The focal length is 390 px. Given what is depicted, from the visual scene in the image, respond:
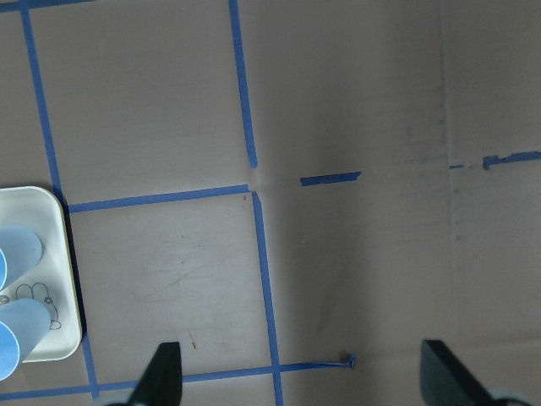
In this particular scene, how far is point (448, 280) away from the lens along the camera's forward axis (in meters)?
0.497

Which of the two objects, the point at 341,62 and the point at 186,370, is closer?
the point at 341,62

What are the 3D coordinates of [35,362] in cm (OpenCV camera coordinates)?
(-31.1, 20.9, 50.9)

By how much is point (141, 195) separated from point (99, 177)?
55 mm

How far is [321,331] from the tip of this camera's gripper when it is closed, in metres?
0.366

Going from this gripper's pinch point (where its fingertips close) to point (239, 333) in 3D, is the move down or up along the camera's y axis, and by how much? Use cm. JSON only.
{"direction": "down", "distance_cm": 11.1}

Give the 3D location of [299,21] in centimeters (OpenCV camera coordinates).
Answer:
(3.0, -21.0, 45.3)

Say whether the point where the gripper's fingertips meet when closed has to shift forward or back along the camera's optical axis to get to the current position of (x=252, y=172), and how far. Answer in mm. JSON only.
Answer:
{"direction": "forward", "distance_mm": 316}

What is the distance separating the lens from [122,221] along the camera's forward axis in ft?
1.588

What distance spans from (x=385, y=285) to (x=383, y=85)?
24.8cm

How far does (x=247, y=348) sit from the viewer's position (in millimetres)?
508

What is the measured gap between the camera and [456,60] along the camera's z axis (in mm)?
460

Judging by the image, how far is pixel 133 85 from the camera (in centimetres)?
46.2

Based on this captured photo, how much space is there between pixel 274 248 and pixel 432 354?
35.9 cm

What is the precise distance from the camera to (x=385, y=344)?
50.9 cm

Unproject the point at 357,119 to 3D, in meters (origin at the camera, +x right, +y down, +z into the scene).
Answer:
(0.100, -0.100, 0.469)

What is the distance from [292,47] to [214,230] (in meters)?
0.238

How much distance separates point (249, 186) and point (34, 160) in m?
0.263

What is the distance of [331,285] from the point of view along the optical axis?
49.7cm

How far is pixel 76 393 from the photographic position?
0.515 m

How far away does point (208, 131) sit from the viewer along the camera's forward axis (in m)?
0.470

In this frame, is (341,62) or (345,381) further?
(345,381)

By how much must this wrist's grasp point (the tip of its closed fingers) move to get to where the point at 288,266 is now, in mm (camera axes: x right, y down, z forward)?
(7, 23, 333)

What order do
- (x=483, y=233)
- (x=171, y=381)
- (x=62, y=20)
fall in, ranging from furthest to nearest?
(x=483, y=233) > (x=62, y=20) > (x=171, y=381)

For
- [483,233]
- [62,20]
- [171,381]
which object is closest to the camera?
[171,381]

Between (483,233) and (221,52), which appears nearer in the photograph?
(221,52)

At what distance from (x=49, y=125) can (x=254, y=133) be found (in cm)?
24.5
